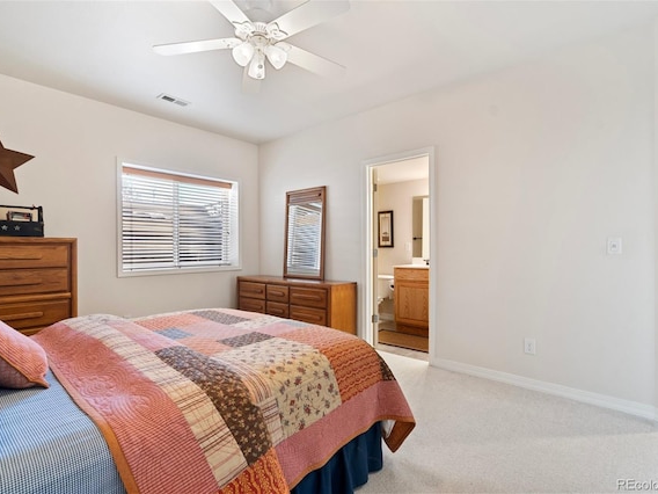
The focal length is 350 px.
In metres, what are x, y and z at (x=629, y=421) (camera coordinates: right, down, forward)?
(1.91, 1.11, 2.29)

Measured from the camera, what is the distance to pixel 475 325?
3.10m

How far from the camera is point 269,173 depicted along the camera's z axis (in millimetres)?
4806

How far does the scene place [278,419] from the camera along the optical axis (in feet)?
4.11

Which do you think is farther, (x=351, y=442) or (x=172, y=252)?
(x=172, y=252)

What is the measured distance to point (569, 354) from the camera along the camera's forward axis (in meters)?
2.66

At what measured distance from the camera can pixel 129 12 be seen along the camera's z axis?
2137 mm

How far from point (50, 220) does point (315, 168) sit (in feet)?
8.95

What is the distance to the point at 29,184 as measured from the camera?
9.96 feet

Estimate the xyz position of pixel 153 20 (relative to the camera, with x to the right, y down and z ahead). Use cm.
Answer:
(-112, -144, 221)

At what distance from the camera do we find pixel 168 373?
121 centimetres

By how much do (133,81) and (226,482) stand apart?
3.25 m

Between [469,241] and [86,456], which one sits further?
[469,241]

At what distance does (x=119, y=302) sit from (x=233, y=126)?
233 centimetres

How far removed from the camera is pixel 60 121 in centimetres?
320

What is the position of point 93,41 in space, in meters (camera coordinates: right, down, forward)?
(-1.64, -1.43, 2.41)

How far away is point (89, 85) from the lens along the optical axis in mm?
3062

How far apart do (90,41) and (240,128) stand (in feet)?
6.32

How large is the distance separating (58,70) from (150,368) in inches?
113

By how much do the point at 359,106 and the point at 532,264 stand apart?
222 cm

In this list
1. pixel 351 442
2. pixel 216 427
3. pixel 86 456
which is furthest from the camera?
pixel 351 442

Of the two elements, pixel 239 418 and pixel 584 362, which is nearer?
pixel 239 418

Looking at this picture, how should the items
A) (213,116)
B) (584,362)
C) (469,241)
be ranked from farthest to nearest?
(213,116) → (469,241) → (584,362)
